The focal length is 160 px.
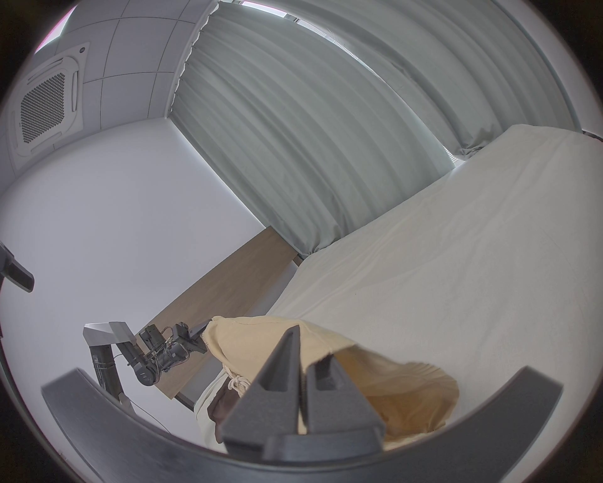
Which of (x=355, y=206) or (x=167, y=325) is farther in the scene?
(x=355, y=206)

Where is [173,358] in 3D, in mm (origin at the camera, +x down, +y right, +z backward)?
(297, -328, -294)

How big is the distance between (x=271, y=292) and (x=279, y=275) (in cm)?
16.8

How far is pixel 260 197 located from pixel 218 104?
3.250 feet

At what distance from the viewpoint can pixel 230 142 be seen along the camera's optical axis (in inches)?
50.44

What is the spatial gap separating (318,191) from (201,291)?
1.094 m

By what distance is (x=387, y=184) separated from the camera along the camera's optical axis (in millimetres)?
965

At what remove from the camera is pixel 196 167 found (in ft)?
4.735

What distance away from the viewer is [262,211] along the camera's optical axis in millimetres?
1514

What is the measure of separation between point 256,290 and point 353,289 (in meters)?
0.807

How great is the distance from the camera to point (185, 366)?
66.3 cm

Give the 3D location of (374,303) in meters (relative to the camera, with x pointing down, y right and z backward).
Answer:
(0.187, 0.225, -0.460)

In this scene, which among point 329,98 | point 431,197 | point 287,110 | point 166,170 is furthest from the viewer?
point 166,170

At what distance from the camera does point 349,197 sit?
1137 mm

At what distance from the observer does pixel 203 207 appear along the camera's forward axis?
4.359 feet

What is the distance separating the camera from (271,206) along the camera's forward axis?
145.7 cm

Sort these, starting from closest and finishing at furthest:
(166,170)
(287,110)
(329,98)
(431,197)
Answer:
1. (431,197)
2. (329,98)
3. (287,110)
4. (166,170)

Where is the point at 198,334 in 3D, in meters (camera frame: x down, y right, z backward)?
(0.239, -0.269, -0.347)

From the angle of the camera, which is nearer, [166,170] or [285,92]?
[285,92]

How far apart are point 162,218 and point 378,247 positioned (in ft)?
5.035

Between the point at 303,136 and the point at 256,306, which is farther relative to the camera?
the point at 256,306

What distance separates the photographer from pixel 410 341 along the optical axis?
0.272 meters

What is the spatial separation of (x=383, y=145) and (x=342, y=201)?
480 millimetres
